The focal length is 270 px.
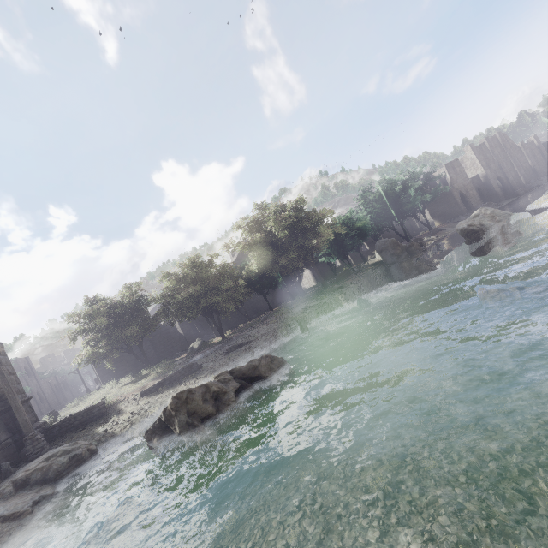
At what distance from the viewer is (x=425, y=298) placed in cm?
1725

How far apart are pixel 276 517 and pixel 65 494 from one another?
8.88m

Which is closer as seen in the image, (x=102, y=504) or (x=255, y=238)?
(x=102, y=504)

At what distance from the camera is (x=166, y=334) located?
35281 millimetres

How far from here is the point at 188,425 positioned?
920 centimetres

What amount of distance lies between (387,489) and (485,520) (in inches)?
58.5

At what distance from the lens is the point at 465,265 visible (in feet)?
65.8

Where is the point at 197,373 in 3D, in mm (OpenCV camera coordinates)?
(-5131, 6678, 18344)

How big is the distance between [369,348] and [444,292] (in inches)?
299

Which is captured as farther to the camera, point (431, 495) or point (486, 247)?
point (486, 247)

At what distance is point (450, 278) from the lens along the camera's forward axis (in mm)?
19500

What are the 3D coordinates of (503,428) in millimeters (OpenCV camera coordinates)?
(4667, 3138, 5562)

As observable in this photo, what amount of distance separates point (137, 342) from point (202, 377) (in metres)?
11.2

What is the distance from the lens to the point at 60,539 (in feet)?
26.4

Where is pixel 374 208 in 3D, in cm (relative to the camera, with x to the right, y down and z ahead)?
(1606, -1046, 4375)

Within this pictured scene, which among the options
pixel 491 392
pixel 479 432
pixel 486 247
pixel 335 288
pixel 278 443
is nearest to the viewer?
pixel 479 432

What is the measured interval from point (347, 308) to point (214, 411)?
1466cm

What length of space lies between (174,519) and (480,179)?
69.1m

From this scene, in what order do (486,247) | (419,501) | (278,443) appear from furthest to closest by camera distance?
(486,247), (278,443), (419,501)

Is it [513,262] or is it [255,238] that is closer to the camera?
[513,262]

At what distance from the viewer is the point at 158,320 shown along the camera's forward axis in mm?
26609

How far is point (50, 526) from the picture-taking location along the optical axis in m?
8.71

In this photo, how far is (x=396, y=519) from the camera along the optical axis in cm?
442
